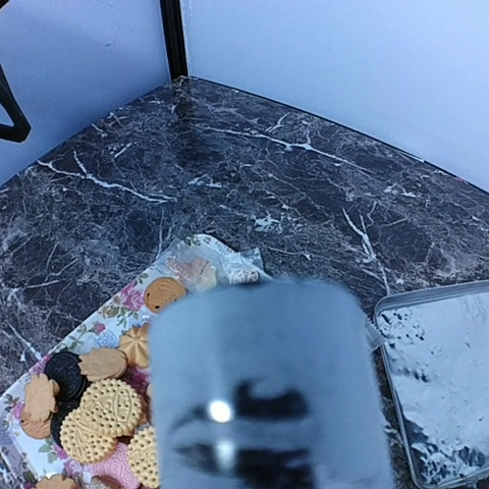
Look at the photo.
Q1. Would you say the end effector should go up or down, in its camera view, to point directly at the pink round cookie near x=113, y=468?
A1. down

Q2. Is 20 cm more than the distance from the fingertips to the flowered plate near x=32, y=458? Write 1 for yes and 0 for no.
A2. 0

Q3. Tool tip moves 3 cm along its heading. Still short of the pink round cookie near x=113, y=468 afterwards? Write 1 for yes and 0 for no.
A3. 1

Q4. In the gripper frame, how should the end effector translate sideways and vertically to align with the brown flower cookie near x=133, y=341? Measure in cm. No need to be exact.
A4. left by 12 cm, then down by 11 cm

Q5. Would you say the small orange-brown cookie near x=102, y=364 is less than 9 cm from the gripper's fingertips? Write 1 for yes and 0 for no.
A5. 0

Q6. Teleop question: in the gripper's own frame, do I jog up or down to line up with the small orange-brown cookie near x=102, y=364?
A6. down

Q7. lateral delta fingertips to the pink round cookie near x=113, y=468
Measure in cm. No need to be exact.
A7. left by 12 cm

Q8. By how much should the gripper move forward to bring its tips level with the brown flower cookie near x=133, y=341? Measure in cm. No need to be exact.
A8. 15 cm

